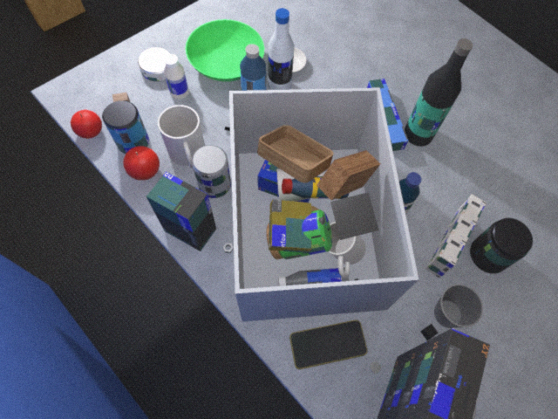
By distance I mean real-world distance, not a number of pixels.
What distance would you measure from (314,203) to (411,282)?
1.134 feet

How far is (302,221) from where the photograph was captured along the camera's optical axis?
825mm

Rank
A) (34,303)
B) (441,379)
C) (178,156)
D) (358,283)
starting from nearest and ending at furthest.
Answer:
(441,379) < (358,283) < (178,156) < (34,303)

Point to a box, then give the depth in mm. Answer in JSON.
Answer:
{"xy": [456, 236], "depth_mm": 911}

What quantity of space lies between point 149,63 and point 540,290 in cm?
106.0

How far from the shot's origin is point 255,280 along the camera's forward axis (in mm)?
955

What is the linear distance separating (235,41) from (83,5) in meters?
1.673

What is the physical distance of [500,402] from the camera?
0.862m

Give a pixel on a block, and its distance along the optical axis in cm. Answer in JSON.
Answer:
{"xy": [348, 174], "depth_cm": 77.4}

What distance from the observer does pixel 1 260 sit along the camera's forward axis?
147.0 centimetres

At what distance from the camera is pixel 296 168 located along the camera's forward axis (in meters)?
0.848

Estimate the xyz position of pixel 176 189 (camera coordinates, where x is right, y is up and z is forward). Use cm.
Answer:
(-18.8, 3.6, 85.6)

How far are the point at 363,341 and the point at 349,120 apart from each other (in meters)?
0.468

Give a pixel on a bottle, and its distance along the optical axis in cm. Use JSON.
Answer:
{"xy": [253, 70], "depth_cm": 103.4}

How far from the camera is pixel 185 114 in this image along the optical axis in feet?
3.383

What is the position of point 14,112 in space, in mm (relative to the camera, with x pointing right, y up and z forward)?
(-1205, 444, 2176)

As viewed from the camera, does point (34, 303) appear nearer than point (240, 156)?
No

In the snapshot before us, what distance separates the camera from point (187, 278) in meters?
1.857

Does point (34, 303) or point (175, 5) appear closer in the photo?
point (34, 303)

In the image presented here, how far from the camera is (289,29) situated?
4.148 ft
